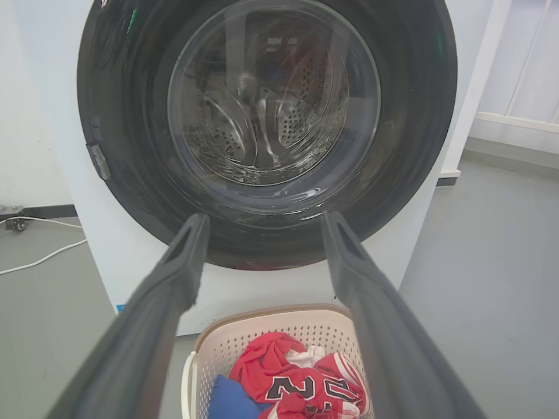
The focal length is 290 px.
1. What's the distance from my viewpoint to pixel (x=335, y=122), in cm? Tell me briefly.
The depth is 47.6 centimetres.
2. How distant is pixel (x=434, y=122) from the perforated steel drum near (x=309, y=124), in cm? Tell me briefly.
roughly 18.6 centimetres
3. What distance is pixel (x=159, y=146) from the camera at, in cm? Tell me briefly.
39.5 centimetres, roughly.
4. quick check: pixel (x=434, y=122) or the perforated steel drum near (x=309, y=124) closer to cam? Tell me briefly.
Pixel (x=434, y=122), by the look of it.
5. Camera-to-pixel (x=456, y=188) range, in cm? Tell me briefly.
It's roughly 129.1 centimetres from the lens.
